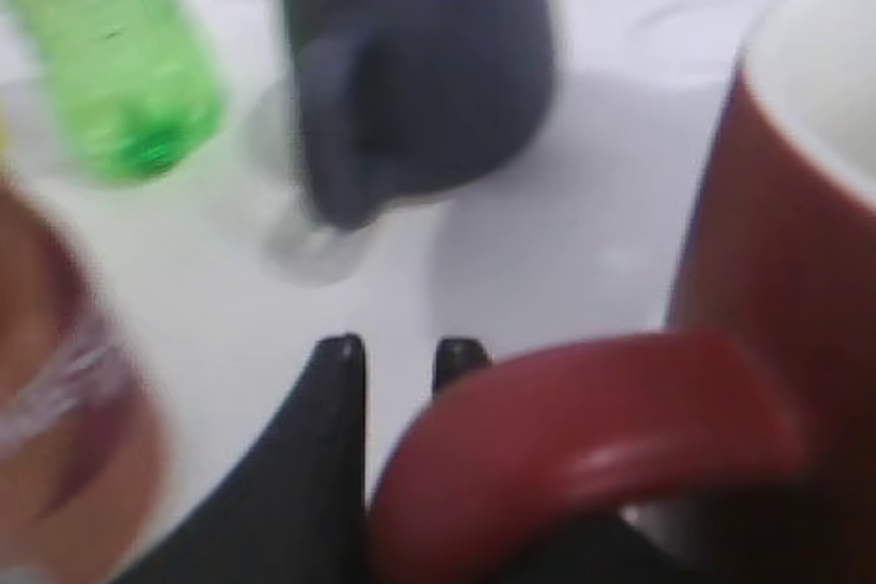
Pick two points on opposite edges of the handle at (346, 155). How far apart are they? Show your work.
True span: about 5.3 cm
Endpoints: (330, 31), (355, 226)
Span in the image = sqrt((355 - 330)^2 + (226 - 31)^2) = 197 px
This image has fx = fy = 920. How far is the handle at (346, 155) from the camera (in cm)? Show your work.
Depth = focal length * true span / span in the image = 920 * 5.3 / 197 = 24.8 cm
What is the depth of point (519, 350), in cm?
23.8
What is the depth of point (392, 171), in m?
0.28
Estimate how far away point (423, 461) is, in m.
0.07
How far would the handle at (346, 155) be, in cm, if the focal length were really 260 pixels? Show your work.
Depth = focal length * true span / span in the image = 260 * 5.3 / 197 = 7.0 cm
